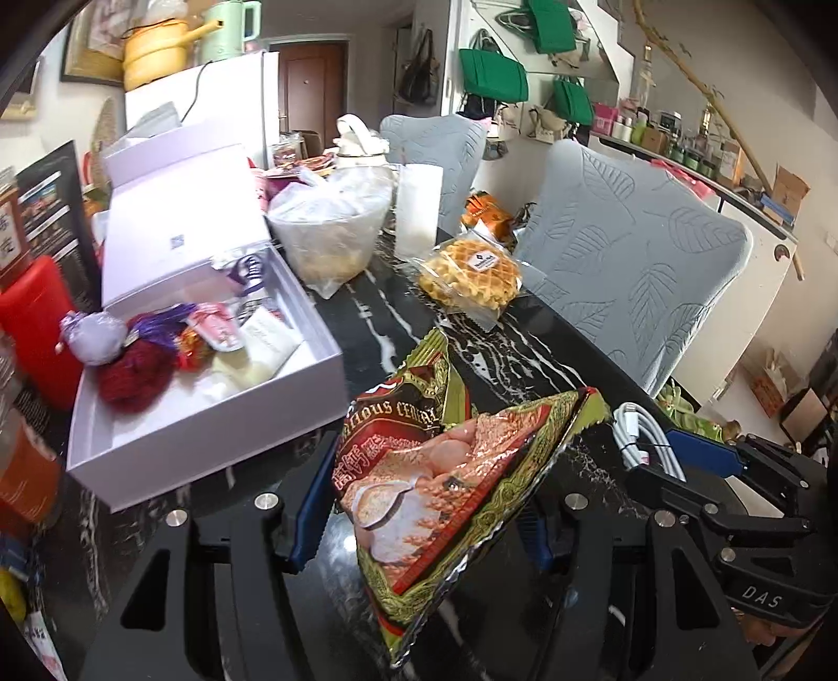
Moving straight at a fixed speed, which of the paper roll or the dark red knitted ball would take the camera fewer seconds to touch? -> the dark red knitted ball
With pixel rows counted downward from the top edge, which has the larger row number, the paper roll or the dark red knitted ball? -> the dark red knitted ball
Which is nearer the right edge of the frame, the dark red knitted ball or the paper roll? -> the paper roll
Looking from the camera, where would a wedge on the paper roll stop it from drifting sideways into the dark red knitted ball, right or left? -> left
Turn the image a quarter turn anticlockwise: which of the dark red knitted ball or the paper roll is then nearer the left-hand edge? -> the paper roll
